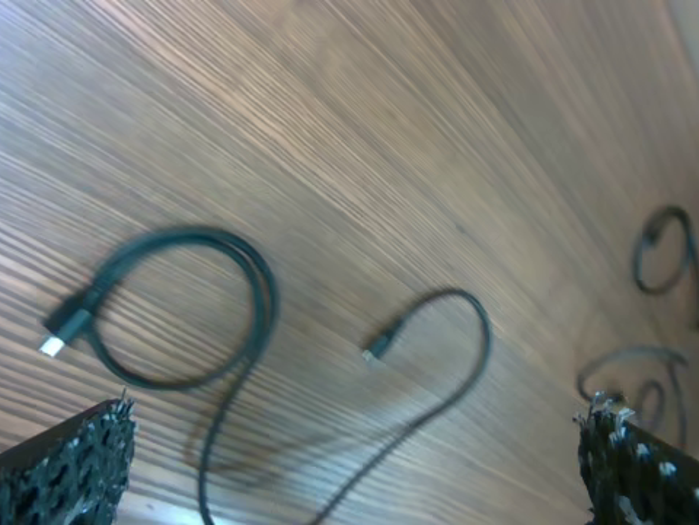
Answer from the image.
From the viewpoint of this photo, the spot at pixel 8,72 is 24.3 centimeters away.
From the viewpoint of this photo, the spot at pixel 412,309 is 40.6 centimeters away.
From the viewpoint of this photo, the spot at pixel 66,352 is 28.4 centimeters away.
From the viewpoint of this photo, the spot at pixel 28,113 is 25.0 centimeters away.
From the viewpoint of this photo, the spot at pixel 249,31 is 29.4 centimeters away.
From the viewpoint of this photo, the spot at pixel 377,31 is 33.4 centimeters away.
